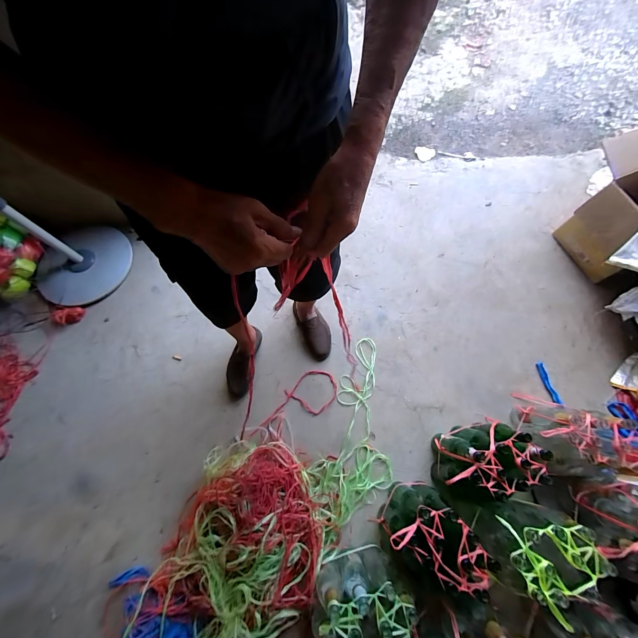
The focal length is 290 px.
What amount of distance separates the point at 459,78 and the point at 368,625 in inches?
114.77

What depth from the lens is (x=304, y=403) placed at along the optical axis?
112.7 centimetres

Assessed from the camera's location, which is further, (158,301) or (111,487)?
(158,301)

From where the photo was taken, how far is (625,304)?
1.105 metres

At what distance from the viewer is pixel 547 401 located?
1132mm

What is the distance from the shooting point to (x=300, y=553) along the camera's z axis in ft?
2.938

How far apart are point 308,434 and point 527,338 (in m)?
1.013

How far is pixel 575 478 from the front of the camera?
1012 mm

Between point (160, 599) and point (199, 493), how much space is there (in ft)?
1.168

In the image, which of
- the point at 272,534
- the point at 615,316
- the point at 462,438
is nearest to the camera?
the point at 272,534

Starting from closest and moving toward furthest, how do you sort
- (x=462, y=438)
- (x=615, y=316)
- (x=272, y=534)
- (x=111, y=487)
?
(x=272, y=534)
(x=462, y=438)
(x=111, y=487)
(x=615, y=316)

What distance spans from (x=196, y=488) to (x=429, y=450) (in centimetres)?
87.4

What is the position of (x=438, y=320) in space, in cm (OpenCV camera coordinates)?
(51.0, 0.5, 123.2)

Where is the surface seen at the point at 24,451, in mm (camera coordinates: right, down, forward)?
(-1171, 526, 1144)

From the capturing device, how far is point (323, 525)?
972mm

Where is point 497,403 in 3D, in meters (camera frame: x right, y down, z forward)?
(0.683, 0.325, 1.100)

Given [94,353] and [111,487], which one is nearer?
[111,487]

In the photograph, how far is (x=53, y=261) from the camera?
1301 mm

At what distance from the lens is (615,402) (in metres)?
1.151

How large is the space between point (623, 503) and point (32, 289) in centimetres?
242.3

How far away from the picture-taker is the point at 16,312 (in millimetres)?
1308

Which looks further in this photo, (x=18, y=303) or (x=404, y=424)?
(x=18, y=303)

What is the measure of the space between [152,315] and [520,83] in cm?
281.5
